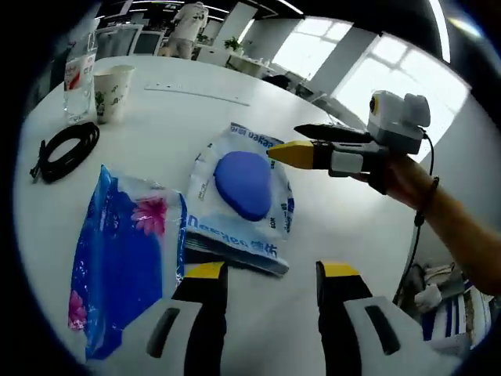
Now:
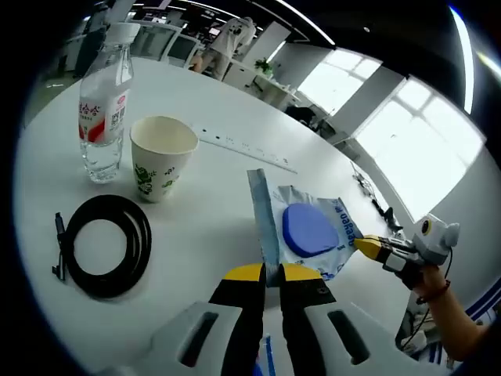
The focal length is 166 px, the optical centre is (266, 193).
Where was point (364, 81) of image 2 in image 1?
[337, 44]
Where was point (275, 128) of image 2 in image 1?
[233, 82]
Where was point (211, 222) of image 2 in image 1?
[147, 126]
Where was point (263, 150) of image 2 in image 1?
[213, 92]
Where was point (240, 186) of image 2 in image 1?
[181, 109]
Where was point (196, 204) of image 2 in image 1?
[138, 119]
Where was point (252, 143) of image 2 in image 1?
[202, 88]
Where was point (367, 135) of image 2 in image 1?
[346, 93]
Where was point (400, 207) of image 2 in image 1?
hidden
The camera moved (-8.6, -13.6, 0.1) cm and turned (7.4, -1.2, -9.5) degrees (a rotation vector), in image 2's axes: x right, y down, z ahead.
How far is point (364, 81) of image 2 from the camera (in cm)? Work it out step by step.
In image 1: (337, 44)
Lens distortion: too large to triangulate
Depth by eye ≈ 217.7 cm
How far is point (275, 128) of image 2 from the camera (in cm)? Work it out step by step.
In image 1: (233, 82)
Lens distortion: too large to triangulate
Depth by eye ≈ 59.0 cm
